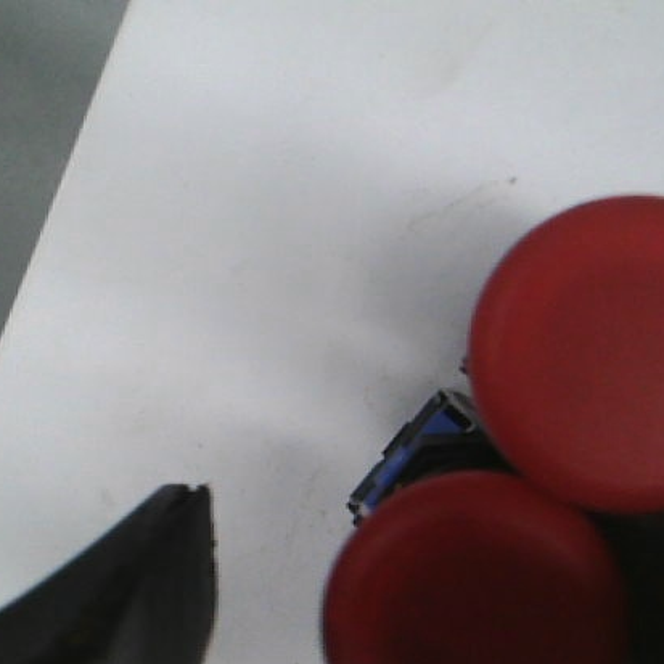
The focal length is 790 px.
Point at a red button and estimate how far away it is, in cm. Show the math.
Location: (634, 349)
Edge pixels: (634, 196), (634, 512)
Apparent span = 512 - 196 = 316 px
True span ≈ 4.1 cm
Distance = focal length · true span / apparent span = 790 · 4.1 / 316 = 10.2 cm
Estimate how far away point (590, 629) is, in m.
0.10
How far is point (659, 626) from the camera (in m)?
0.10
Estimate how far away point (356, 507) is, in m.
0.17
